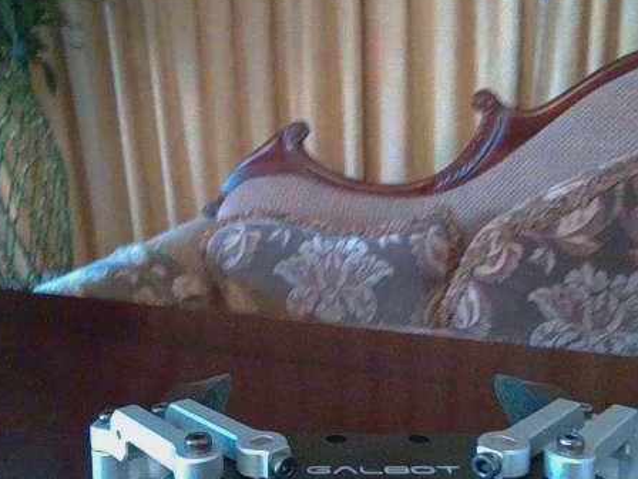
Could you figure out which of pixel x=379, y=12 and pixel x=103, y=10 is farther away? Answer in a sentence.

When pixel x=379, y=12 and pixel x=103, y=10 are compared by camera distance, the farther is pixel x=103, y=10.

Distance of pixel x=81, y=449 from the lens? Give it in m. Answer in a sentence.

Measured from the camera, pixel x=81, y=449 is 0.34 m away.

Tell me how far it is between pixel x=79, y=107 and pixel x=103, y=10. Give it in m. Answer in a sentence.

The real-world distance between pixel x=79, y=107 and pixel x=103, y=10 is approximately 0.44 m.

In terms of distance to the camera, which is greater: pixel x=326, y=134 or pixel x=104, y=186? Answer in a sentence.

Between pixel x=326, y=134 and pixel x=104, y=186, the greater distance from the camera belongs to pixel x=104, y=186.

